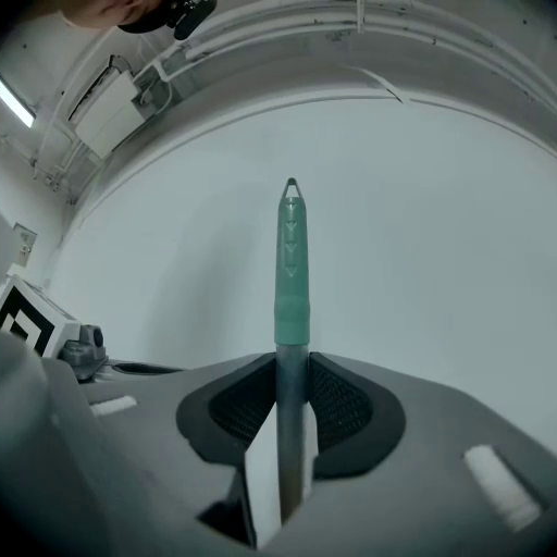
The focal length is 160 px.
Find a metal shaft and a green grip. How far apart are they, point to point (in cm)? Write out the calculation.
Metal shaft: pixel (292, 358), depth: about 9.0 cm
Green grip: pixel (292, 302), depth: about 9.4 cm
Offset across the image: about 3.3 cm
Depth offset = 9.4 - 9.0 = 0.4 cm
Total distance = sqrt(offset across the image^2 + depth offset^2) = sqrt(3.3^2 + 0.4^2) = 3.3 cm
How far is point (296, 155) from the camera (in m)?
0.377
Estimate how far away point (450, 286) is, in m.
0.215
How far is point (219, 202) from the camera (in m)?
0.365
